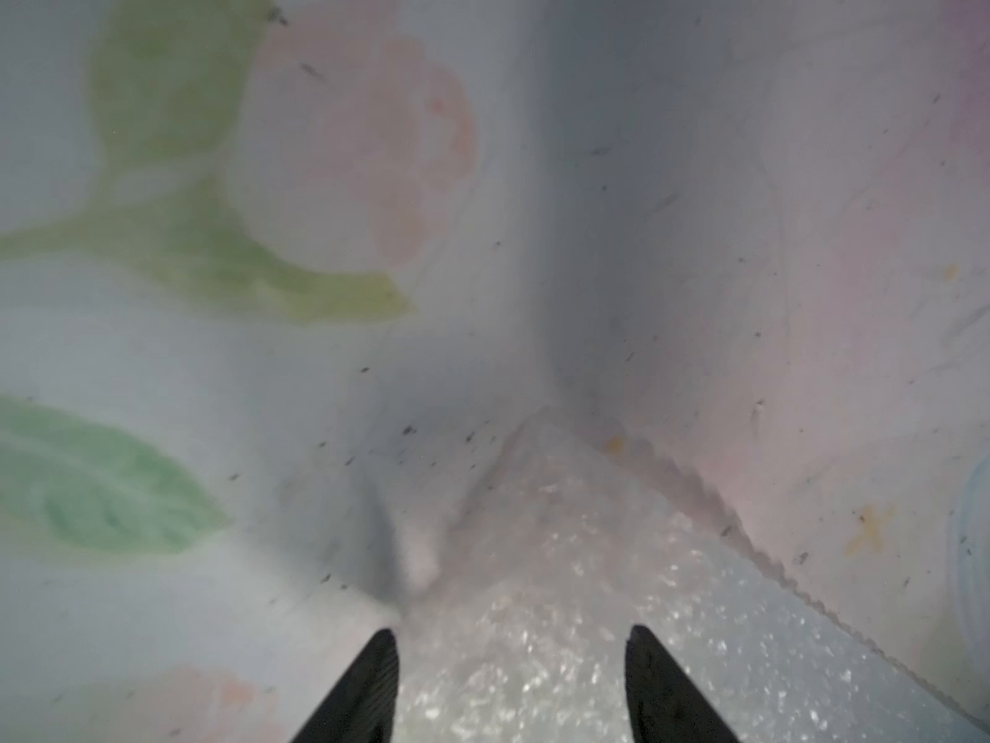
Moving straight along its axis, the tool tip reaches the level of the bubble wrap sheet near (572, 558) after 2.0 centimetres.
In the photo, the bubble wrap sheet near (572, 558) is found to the right of the gripper.
